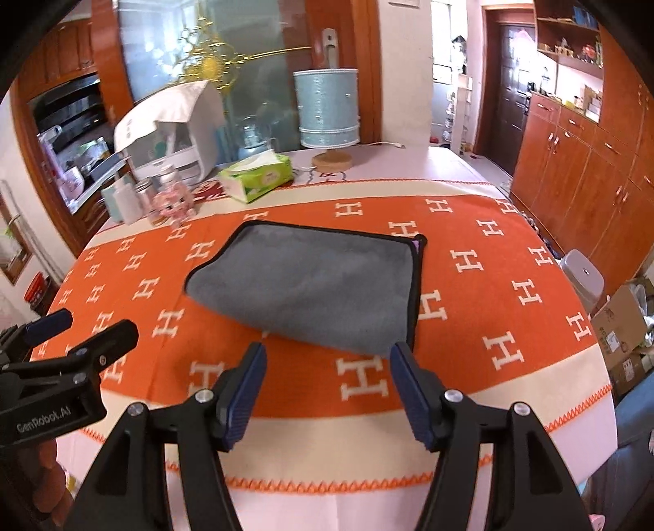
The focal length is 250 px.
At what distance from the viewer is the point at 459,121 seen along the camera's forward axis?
2.19 m

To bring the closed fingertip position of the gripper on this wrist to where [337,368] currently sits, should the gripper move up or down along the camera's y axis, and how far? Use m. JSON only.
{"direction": "down", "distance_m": 0.054}

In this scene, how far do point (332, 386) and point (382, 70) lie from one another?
0.75m

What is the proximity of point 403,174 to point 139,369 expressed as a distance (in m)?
0.62

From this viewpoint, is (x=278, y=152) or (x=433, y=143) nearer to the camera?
(x=278, y=152)

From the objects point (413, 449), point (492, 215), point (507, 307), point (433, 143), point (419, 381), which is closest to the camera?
point (419, 381)

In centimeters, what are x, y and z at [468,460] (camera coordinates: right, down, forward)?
(4.1, 5.2, 5.0)

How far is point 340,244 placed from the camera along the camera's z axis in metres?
0.36

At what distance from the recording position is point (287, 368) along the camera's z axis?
25.1cm

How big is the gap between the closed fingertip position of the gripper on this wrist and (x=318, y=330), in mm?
130

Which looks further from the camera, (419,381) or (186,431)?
(419,381)

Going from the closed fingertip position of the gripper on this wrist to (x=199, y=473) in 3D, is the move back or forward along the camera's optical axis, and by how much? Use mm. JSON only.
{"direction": "back", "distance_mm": 82}

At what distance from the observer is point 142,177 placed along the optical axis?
1.769 feet

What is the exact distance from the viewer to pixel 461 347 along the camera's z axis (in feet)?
0.81

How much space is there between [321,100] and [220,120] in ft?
1.20

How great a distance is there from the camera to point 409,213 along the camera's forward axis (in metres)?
0.42

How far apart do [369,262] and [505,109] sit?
3.22 metres

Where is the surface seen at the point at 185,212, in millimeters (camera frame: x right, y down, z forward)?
(-308, -149, 466)

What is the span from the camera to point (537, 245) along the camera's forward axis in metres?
0.34

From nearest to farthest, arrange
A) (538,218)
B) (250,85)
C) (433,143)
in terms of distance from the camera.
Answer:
(250,85) < (538,218) < (433,143)

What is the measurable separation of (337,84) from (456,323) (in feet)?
1.57

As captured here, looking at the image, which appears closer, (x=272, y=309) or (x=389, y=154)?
(x=272, y=309)

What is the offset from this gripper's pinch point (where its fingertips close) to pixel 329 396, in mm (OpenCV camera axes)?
(0, 77, 99)

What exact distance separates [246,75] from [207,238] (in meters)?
0.53

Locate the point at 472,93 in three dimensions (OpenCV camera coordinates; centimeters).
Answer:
(168.3, -218.7, 192.9)

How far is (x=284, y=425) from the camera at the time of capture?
0.690 ft

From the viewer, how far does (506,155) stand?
210.7cm
